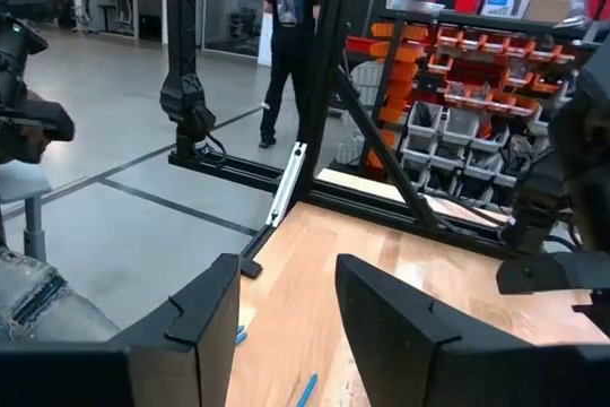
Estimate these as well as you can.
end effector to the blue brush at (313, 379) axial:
6.6 inches
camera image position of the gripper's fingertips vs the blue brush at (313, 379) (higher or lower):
higher
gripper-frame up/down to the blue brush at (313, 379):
8.6 inches down
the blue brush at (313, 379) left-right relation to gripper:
right
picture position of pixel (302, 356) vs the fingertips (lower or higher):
lower
